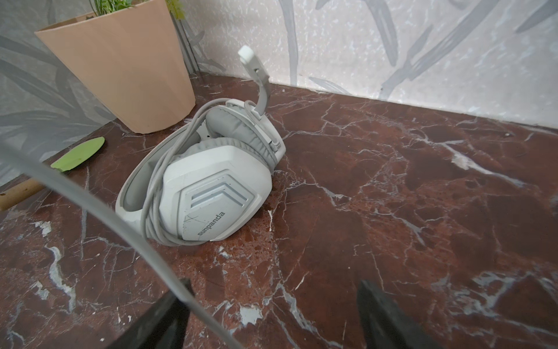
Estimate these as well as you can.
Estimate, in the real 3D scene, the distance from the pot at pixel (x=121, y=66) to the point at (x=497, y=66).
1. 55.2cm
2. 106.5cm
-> 1
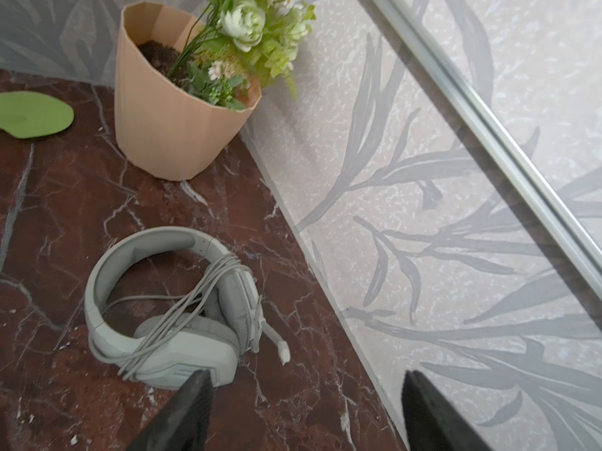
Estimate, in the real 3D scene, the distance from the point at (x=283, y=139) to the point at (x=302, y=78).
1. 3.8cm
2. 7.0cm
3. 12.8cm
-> 3
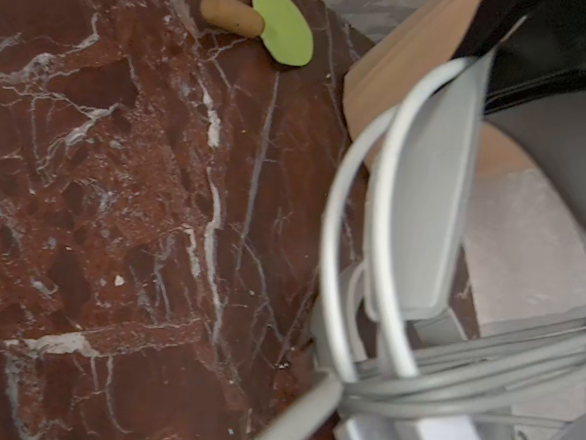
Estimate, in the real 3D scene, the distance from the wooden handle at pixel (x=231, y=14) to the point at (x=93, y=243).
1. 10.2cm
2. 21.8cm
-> 2
